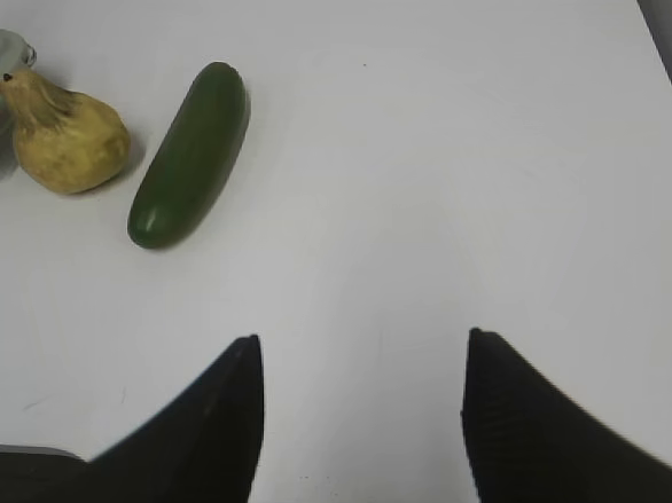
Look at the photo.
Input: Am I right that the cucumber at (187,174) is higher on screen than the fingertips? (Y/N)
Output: Y
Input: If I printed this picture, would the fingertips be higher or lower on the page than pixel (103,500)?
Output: higher
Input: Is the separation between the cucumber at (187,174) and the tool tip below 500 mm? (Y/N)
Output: Y
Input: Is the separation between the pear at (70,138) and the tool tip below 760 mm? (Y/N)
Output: Y
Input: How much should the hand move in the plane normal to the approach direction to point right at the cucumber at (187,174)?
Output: left by 118 mm, down by 39 mm
